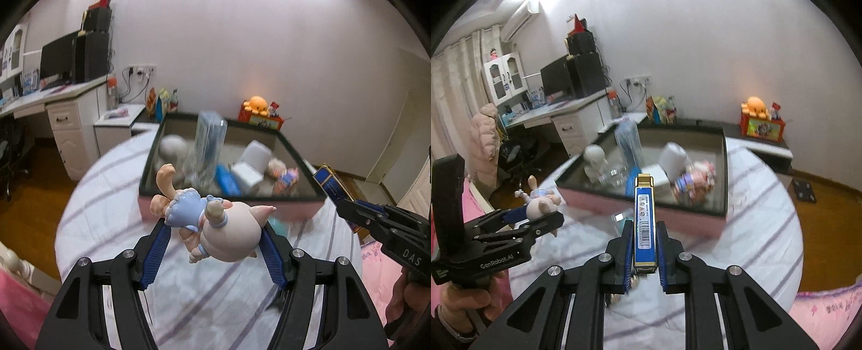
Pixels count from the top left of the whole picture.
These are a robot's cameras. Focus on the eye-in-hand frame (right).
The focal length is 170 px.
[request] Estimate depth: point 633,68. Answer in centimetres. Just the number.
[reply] 113.1
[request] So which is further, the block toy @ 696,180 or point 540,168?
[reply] point 540,168
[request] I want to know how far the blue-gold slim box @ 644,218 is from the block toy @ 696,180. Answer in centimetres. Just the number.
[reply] 13.3
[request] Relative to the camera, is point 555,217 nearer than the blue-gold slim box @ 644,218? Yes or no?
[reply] No
